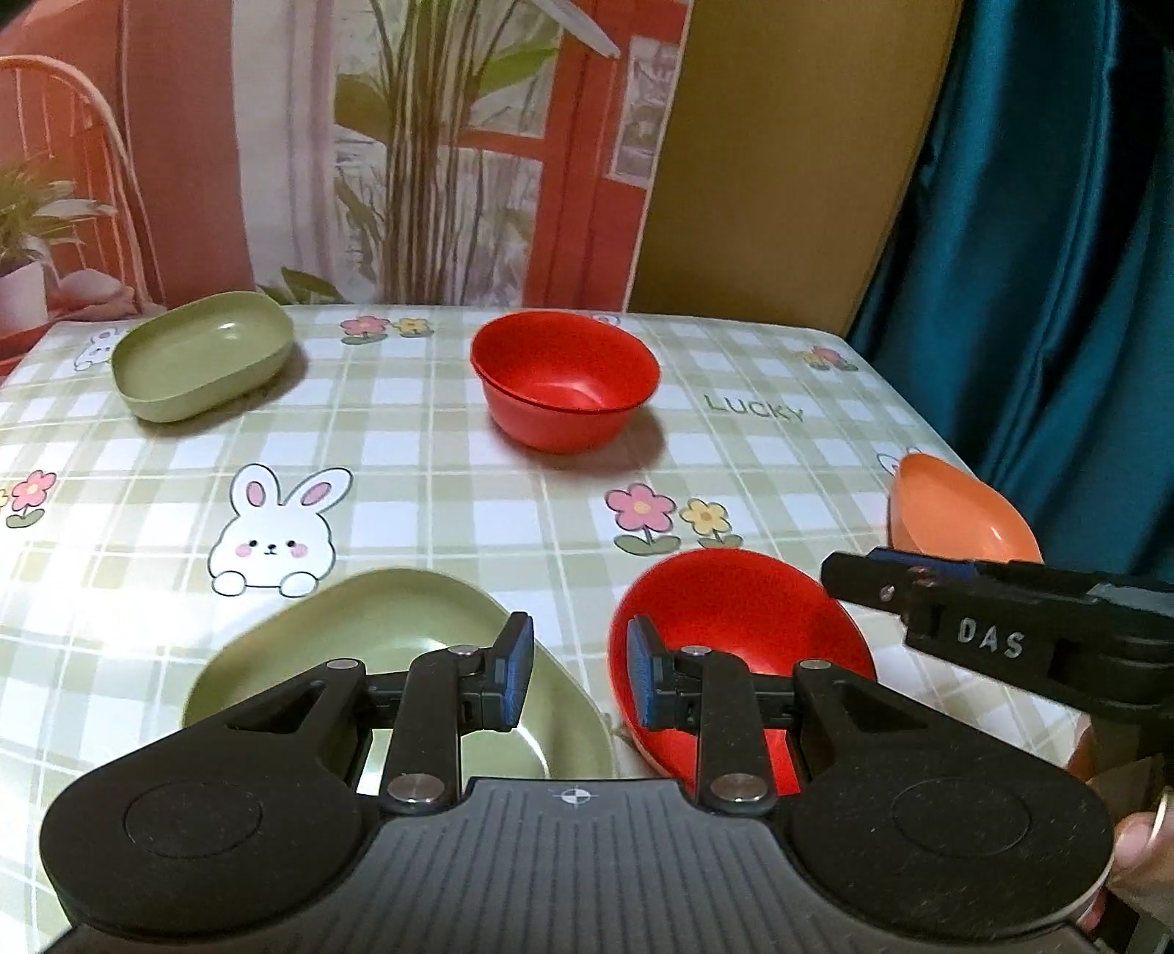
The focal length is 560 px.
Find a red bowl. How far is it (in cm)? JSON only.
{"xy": [563, 378], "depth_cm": 37.0}
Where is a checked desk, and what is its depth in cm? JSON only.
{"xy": [412, 456], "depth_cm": 31.4}
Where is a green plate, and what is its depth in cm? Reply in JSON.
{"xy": [201, 357], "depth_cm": 34.3}
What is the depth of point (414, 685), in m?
0.086
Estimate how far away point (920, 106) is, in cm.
37.5
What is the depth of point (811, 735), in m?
0.075
